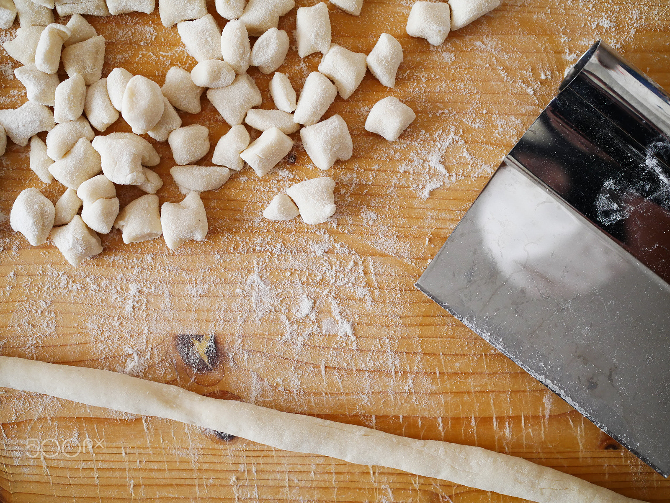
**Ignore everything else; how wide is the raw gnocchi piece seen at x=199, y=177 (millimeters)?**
Just about 10 mm.

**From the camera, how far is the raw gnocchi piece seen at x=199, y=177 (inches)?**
The raw gnocchi piece seen at x=199, y=177 sits about 9.7 in away.

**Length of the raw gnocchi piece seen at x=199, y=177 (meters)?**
0.022 m or so.

